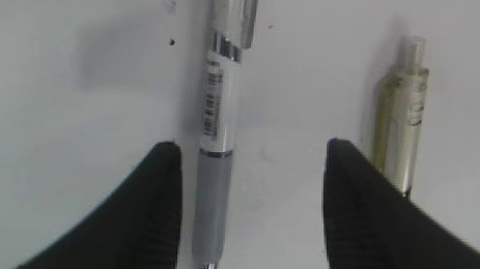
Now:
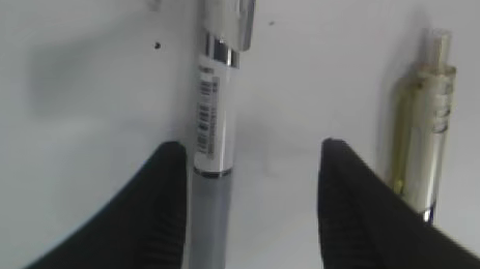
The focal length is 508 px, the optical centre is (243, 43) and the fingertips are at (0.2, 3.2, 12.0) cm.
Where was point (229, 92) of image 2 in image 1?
[232, 83]
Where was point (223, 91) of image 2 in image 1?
[227, 82]
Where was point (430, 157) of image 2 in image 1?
[406, 147]
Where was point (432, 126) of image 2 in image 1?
[408, 120]
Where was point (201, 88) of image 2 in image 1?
[208, 79]
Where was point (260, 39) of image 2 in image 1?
[261, 39]
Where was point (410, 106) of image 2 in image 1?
[389, 102]
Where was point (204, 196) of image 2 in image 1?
[208, 174]
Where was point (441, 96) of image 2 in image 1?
[415, 94]
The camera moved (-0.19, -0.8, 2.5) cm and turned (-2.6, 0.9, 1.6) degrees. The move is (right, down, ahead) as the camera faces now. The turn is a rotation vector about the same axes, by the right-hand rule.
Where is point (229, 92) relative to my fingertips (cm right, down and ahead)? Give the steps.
Match in image 1: (232, 83)
Lens distortion: small
Corrected for the turn = (232, 83) rotated by (2.6, -0.9, -1.6) degrees = (225, 60)
Parallax in y = 60 − 92 = -32 px
Pixels from centre = 60 − 43 = 17 px
Depth = (focal length × move down − pixels from centre × move ahead) / parallax = (508 × (-0.8) − 17 × 2.5) / (-32) = (-406.4 − 42.5) / (-32) = -448.9 / (-32) = 14.0 cm
Right of the camera = (x − centre x) × depth / focal length = (229 − 243) × 14.0 / 508 = -0.4 cm
Down from the camera = (y − centre y) × depth / focal length = (92 − 43) × 14.0 / 508 = 1.4 cm
Offset = (right, down, depth) − fingertips = (-0.4, 1.4, 14.0) − (0.2, 3.2, 12.0) = (-0.6, -1.8, 2.0) cm
Between the fingers? no
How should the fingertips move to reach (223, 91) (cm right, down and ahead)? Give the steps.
Match in image 1: (227, 82)
Lens distortion: small
Corrected for the turn = (227, 82) rotated by (2.6, -0.9, -1.6) degrees = (220, 59)
Parallax in y = 59 − 91 = -32 px
Pixels from centre = 59 − 43 = 16 px
Depth = (focal length × move down − pixels from centre × move ahead) / parallax = (508 × (-0.8) − 16 × 2.5) / (-32) = (-406.4 − 40) / (-32) = -446.4 / (-32) = 13.9 cm
Right of the camera = (x − centre x) × depth / focal length = (223 − 243) × 13.9 / 508 = -0.5 cm
Down from the camera = (y − centre y) × depth / focal length = (91 − 43) × 13.9 / 508 = 1.3 cm
Offset = (right, down, depth) − fingertips = (-0.5, 1.3, 13.9) − (0.2, 3.2, 12.0) = (-0.7, -1.9, 1.9) cm
Between the fingers? no
